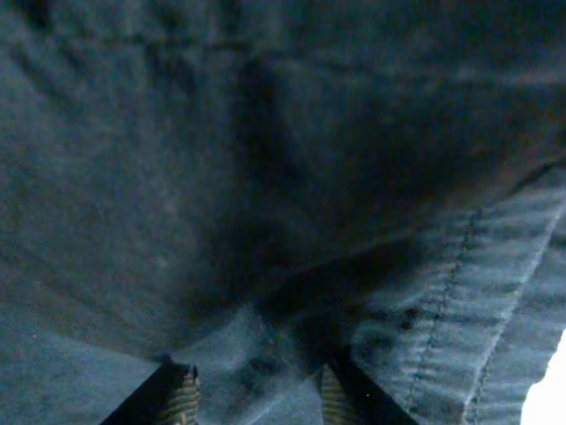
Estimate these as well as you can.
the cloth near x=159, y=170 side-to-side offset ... Left 2.0cm
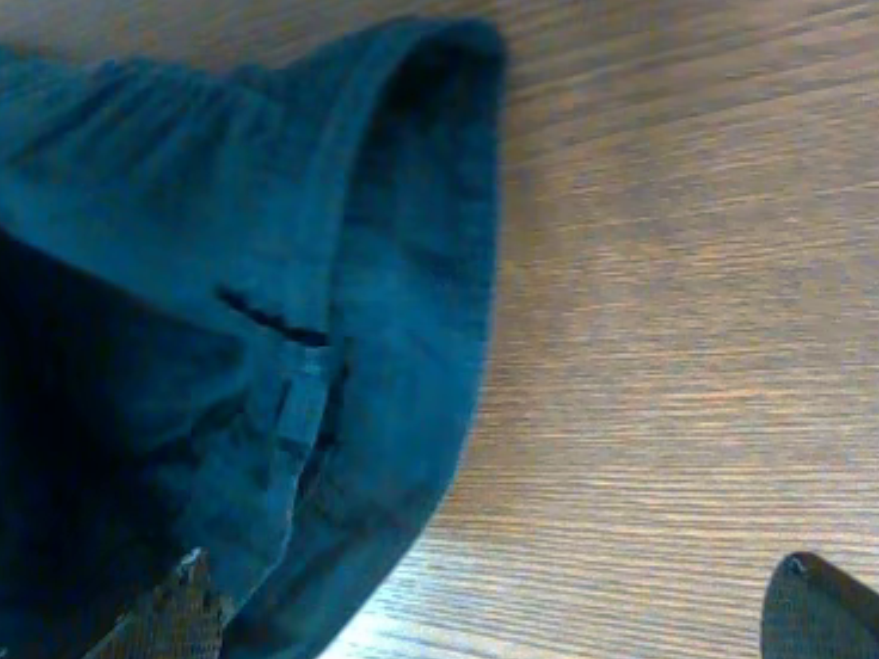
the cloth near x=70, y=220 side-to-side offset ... Left 11.9cm
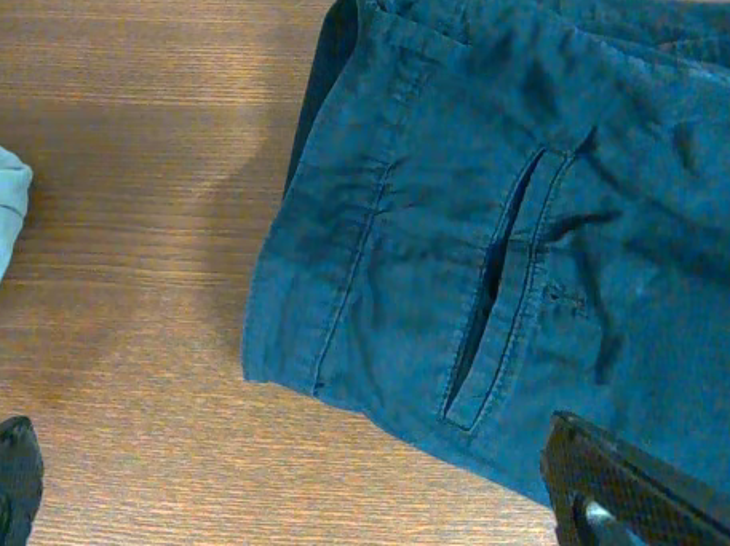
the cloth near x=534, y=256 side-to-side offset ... Right 10.4cm
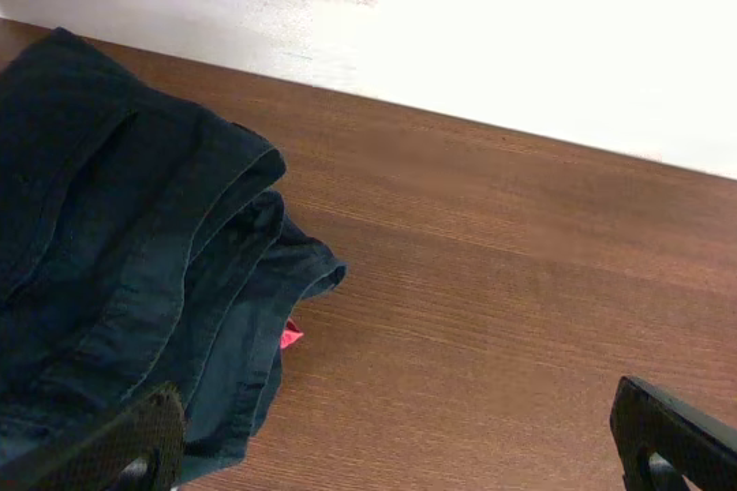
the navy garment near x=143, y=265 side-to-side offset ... Left 13.5cm
